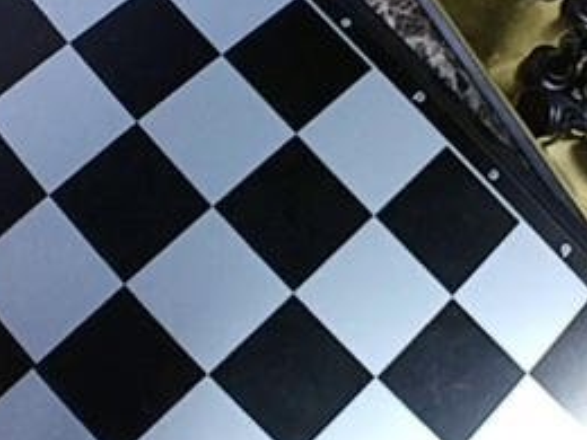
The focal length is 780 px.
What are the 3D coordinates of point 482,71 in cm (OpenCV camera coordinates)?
(5.8, -4.6, 23.3)

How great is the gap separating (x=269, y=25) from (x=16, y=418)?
0.428 feet

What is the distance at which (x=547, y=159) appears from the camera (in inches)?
9.01

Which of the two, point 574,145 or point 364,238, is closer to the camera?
point 364,238

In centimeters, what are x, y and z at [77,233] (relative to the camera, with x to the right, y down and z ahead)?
(-5.7, 0.4, 20.1)

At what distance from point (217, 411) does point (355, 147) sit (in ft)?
0.270

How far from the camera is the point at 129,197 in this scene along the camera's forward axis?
0.205 metres

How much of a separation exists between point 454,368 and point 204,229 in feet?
0.256

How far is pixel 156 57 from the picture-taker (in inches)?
8.46

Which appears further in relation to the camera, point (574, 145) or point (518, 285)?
point (574, 145)

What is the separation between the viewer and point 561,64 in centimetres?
24.4

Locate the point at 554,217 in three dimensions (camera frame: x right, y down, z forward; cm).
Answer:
(7.8, 0.0, 22.3)

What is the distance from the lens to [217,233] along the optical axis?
20.7cm

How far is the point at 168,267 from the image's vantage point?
203mm

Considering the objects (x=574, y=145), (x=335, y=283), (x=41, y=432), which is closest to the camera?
(x=41, y=432)

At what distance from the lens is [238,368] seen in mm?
200

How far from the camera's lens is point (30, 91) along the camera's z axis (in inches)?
8.16

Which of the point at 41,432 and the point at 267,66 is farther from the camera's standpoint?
the point at 267,66

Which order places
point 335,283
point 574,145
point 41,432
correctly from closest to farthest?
point 41,432 < point 335,283 < point 574,145

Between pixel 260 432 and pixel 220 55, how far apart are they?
105mm

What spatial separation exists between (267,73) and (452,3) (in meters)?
0.076

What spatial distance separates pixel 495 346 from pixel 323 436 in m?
0.055

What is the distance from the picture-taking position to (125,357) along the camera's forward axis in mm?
196
